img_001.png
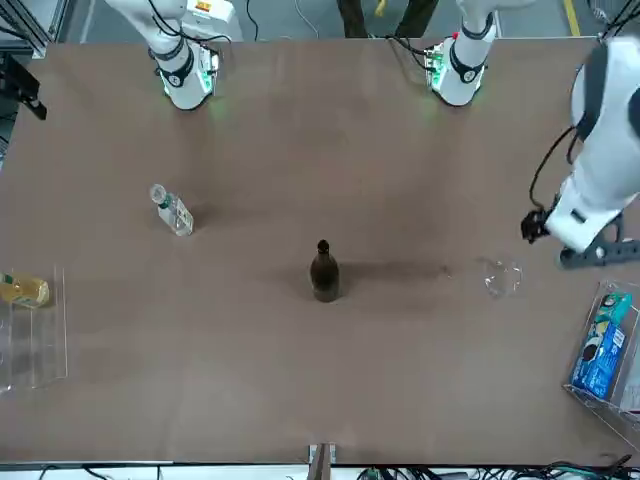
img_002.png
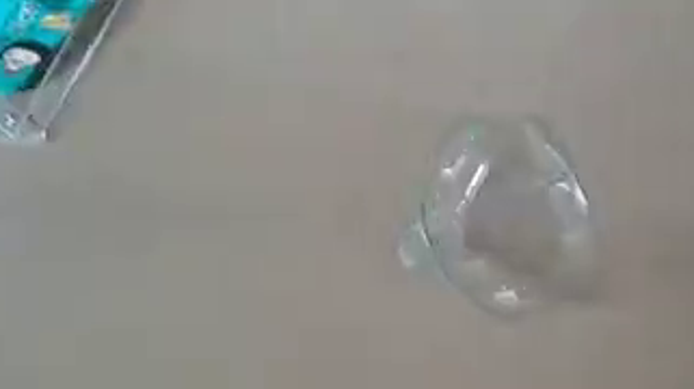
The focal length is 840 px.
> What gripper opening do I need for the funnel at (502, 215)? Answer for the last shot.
10.7 centimeters
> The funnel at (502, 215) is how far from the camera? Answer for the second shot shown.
50.5 centimeters
